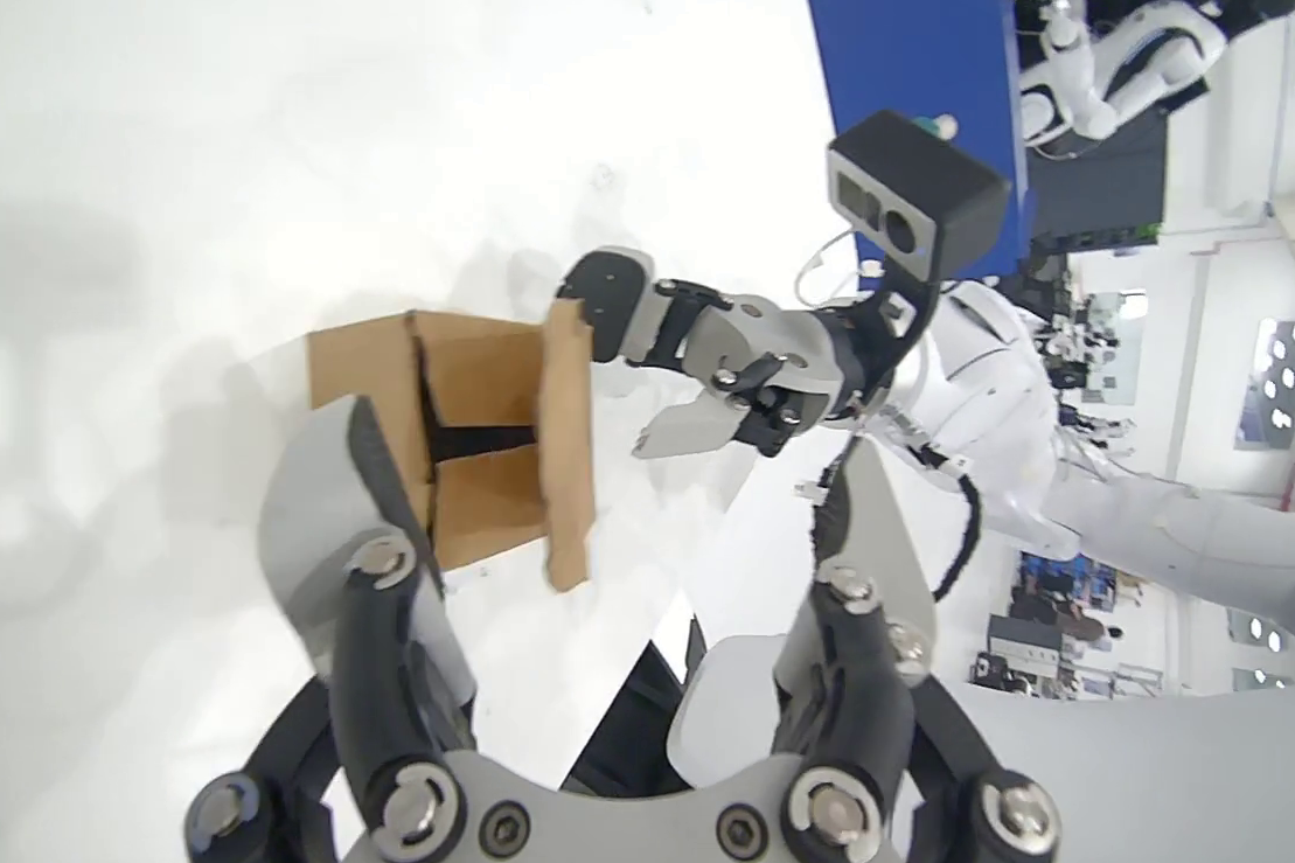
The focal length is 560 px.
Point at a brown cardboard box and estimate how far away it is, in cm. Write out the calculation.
Position in the image: (482, 408)
Endpoints: (447, 314), (461, 564)
Size in pixels = sqrt((461 - 447)^2 + (564 - 314)^2) = 250 px
Physical size: about 8.4 cm
Depth = focal length * physical size / size in pixels = 560 * 8.4 / 250 = 18.8 cm
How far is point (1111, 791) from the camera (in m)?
0.323
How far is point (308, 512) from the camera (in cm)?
8.5
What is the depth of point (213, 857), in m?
0.063
